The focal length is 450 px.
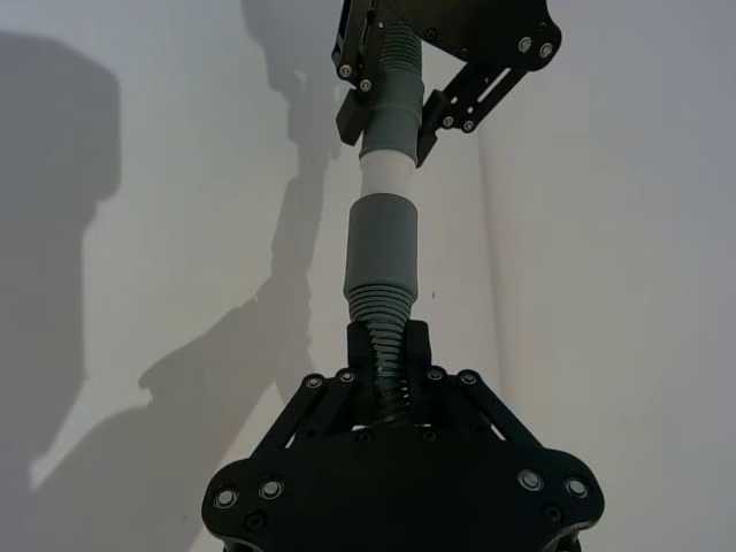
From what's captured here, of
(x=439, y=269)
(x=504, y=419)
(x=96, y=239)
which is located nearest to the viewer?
(x=504, y=419)

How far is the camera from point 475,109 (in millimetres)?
192

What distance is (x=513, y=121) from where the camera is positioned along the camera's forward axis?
0.553 metres

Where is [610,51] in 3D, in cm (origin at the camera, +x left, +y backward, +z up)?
(-25.9, -48.3, 24.3)

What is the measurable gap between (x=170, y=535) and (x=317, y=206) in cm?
20.0

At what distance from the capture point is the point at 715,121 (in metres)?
0.426

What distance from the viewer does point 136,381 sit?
210 millimetres

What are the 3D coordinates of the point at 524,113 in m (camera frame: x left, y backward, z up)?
(-0.187, -0.544, 0.197)

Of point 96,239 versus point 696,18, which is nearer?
point 96,239

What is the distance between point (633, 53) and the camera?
468 millimetres

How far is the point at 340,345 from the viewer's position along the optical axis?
0.306 metres

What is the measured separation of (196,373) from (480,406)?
155 mm

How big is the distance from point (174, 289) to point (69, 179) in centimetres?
6.6

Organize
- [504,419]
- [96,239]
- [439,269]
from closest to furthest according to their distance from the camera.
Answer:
1. [504,419]
2. [96,239]
3. [439,269]

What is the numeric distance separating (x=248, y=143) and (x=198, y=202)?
0.051 m

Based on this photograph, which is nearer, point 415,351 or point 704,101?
point 415,351

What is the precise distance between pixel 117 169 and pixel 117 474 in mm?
139

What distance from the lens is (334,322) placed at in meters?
0.304

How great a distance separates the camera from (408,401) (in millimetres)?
148

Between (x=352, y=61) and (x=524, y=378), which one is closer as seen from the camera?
(x=352, y=61)

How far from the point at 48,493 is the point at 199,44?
0.747ft

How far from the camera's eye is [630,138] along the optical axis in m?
0.472

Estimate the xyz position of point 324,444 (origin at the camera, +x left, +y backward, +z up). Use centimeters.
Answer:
(1.1, -11.4, -4.3)
